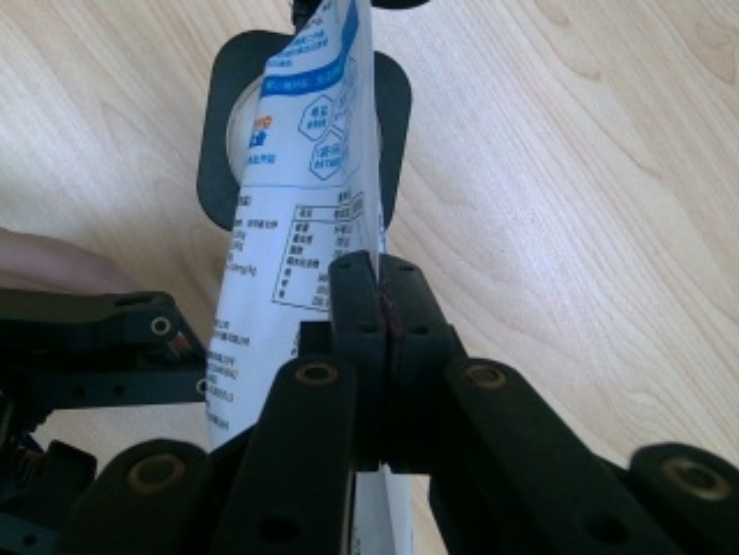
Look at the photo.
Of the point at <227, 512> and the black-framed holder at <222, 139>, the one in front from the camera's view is the point at <227, 512>.
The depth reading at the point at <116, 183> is 9.8 in.
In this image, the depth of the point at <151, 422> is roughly 10.4 in.
